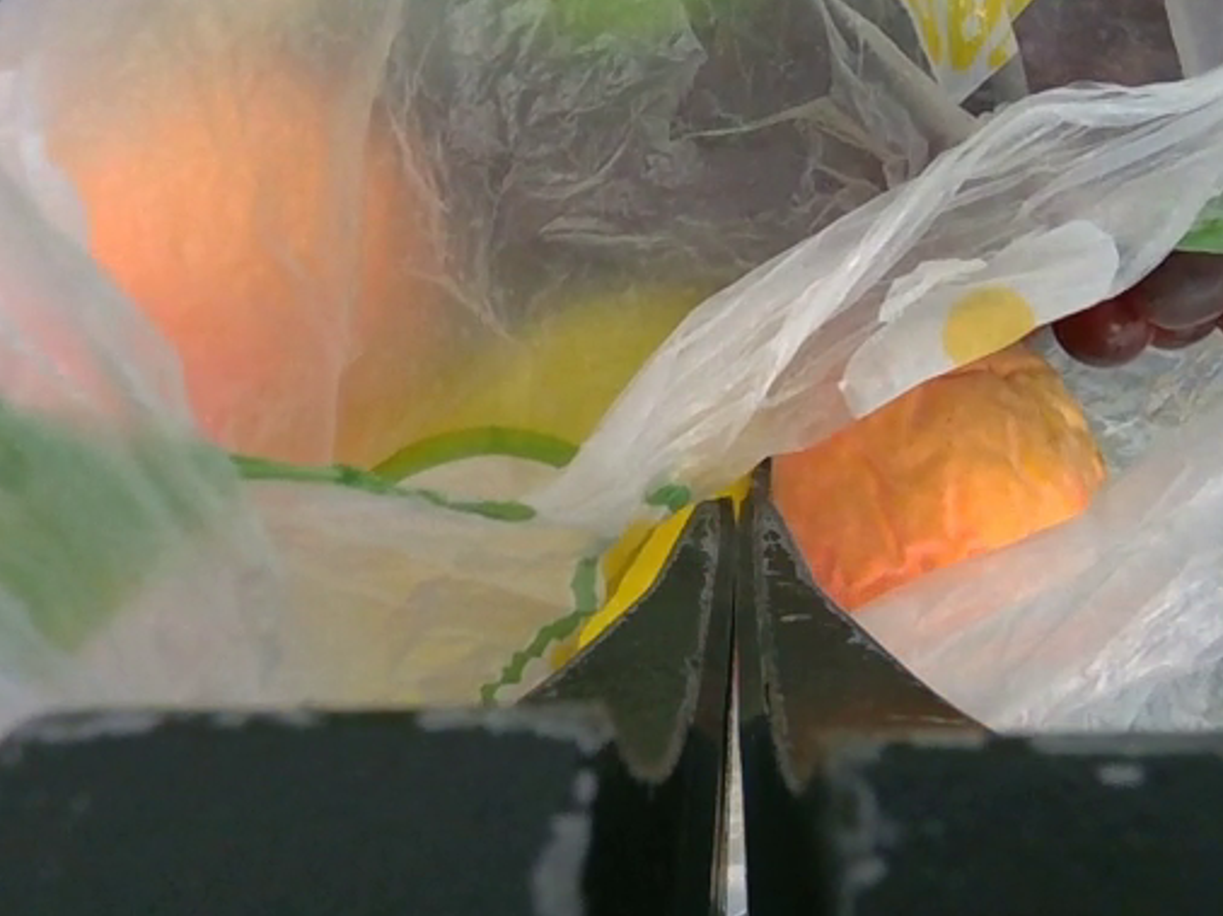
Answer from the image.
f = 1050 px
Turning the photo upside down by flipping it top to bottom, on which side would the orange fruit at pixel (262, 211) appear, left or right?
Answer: left
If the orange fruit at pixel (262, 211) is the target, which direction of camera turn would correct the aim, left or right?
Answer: left
